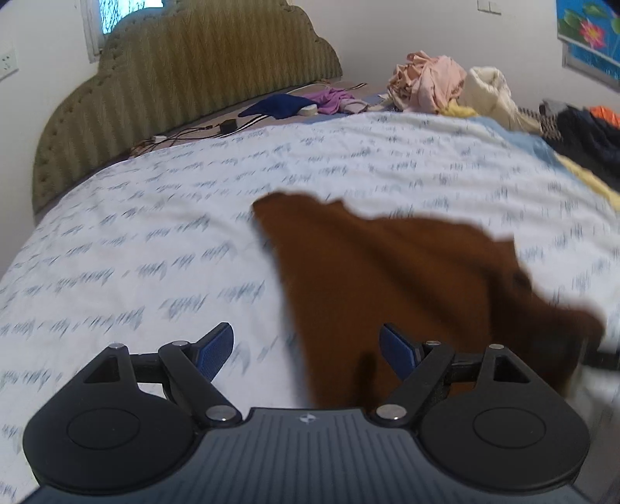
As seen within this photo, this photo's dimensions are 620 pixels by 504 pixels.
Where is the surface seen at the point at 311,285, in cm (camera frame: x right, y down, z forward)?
(0.4, 2.3, 24.0)

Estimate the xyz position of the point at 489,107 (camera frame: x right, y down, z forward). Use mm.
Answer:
(562, -460, 664)

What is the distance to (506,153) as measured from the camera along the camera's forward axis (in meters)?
0.45

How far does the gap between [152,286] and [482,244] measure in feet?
1.09

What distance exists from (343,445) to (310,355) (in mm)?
149

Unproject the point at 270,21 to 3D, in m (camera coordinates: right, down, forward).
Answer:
(-0.194, -1.282, 1.175)

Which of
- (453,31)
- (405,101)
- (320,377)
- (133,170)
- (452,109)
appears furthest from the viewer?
(453,31)

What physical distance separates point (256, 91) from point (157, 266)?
1.34 meters

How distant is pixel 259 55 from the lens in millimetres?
1222

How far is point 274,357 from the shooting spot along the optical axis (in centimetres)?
21.2

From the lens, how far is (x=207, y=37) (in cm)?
93.0

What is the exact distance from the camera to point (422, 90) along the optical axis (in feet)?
2.51

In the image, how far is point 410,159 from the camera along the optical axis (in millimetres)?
464

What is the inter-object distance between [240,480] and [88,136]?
3.541 feet

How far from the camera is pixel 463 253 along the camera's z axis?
230mm

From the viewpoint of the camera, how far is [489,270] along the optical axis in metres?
0.20

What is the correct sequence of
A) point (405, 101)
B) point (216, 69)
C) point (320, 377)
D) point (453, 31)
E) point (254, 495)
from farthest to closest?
point (453, 31)
point (216, 69)
point (405, 101)
point (320, 377)
point (254, 495)

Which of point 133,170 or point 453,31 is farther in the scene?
point 453,31

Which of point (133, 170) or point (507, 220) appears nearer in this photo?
point (507, 220)

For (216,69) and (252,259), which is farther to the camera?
(216,69)

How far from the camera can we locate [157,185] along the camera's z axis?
0.44 metres

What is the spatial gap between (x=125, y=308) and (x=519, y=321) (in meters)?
0.35

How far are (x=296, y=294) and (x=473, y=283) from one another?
14.7 cm
